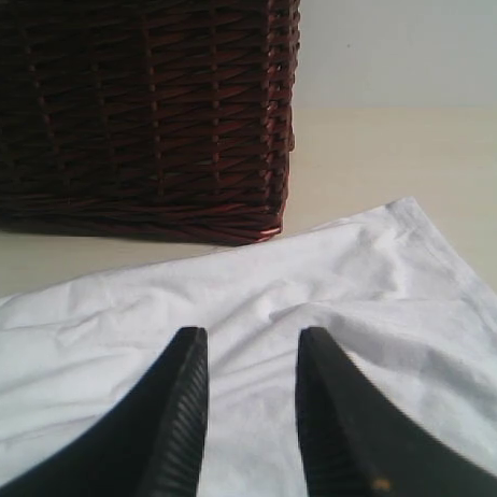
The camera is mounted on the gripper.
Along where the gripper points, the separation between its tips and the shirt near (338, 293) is 9.5 inches.
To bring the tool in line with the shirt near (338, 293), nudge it right.
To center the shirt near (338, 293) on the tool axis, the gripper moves 2.7 inches to the right and 4.5 inches down.
